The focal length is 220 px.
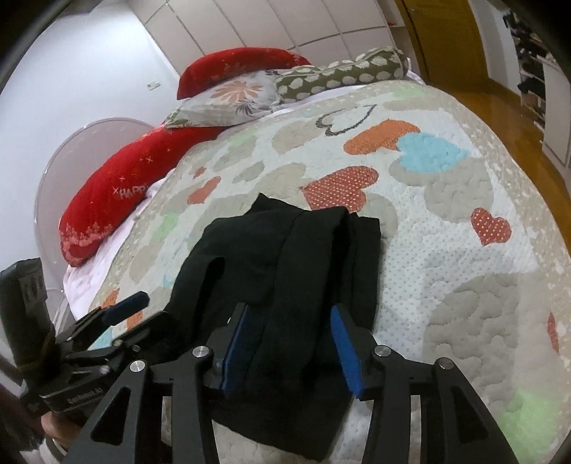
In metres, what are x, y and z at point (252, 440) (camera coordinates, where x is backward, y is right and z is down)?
(-0.115, -0.025, 0.136)

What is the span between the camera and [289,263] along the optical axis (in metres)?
0.156

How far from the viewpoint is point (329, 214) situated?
166 mm

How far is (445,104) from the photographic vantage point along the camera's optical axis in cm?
25.6

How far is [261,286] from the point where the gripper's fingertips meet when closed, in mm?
42

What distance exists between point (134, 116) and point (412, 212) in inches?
84.84

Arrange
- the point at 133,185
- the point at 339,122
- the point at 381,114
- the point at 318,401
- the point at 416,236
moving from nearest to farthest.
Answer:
1. the point at 318,401
2. the point at 416,236
3. the point at 381,114
4. the point at 339,122
5. the point at 133,185

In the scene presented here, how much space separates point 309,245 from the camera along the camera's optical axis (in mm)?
158

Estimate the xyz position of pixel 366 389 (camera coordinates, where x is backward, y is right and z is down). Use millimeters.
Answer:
(-61, 27, 46)

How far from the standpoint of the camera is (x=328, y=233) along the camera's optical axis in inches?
6.16

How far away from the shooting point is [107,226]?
0.675 meters

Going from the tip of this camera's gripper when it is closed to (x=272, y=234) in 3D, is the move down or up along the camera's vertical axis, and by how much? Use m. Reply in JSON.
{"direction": "up", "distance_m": 0.051}

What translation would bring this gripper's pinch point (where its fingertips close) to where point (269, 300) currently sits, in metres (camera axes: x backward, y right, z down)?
(-0.028, -0.014, -0.002)

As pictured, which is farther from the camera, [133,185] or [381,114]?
[133,185]

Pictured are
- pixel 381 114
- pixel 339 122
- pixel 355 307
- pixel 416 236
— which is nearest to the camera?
pixel 355 307

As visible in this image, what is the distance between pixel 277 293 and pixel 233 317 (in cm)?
5.2

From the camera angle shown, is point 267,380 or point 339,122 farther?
point 339,122

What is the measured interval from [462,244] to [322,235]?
0.120 metres

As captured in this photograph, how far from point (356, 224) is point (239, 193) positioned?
0.222 meters

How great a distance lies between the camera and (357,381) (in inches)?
2.61

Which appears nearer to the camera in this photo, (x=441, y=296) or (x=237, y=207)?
(x=441, y=296)

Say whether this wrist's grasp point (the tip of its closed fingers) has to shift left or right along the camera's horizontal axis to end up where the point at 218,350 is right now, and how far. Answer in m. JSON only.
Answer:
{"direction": "left", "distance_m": 0.028}

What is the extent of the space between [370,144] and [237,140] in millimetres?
371

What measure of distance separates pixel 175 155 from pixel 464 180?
84.0cm

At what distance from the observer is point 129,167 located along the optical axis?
62.3 cm

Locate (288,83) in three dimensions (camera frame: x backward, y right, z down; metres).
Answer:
(-0.520, 0.004, -0.513)

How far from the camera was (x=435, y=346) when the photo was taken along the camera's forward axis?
0.109 metres
